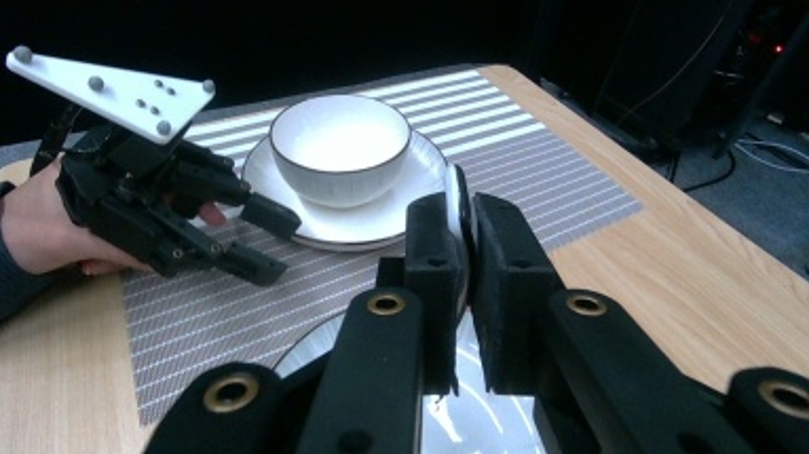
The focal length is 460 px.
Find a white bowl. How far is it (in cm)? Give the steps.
Position in the image: (341, 134)
Edges: (270, 130), (400, 167)
Size in the image = √((400 - 270)² + (167 - 130)²) = 135 px
True size ≈ 11.4 cm
Depth = focal length · true size / size in the image = 460 · 11.4 / 135 = 38.8 cm
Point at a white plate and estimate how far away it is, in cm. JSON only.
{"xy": [343, 222], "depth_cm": 39.1}
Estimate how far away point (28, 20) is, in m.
1.045
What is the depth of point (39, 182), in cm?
27.9
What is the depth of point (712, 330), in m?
0.349
